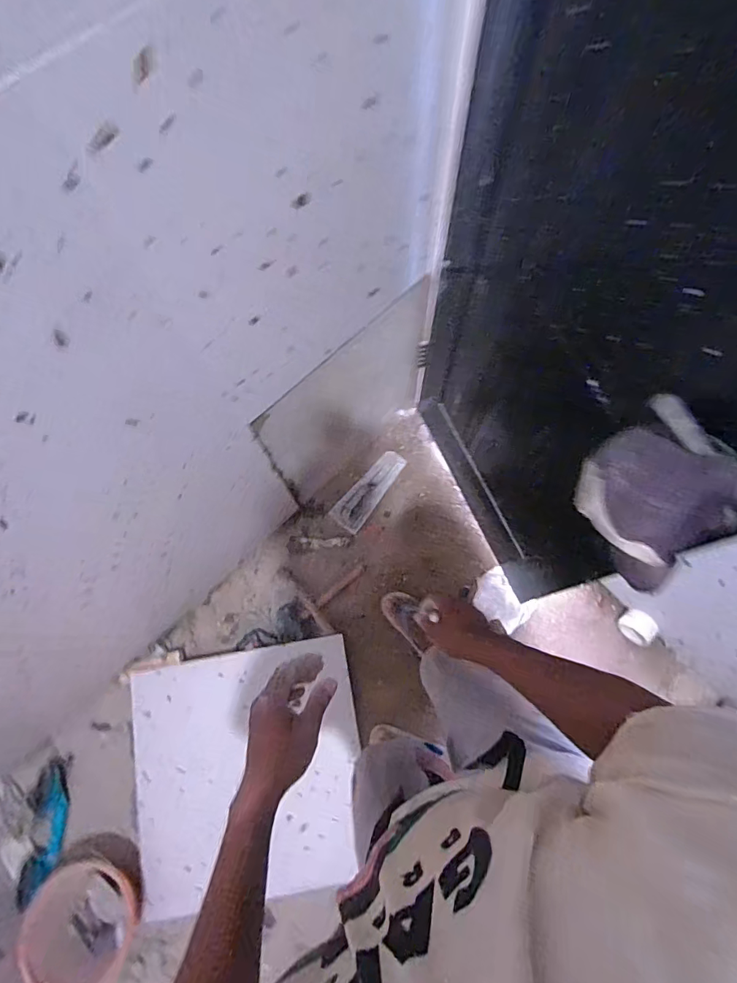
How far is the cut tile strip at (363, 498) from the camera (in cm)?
154.9
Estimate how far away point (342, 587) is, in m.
1.444
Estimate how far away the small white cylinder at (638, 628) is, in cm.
136.2
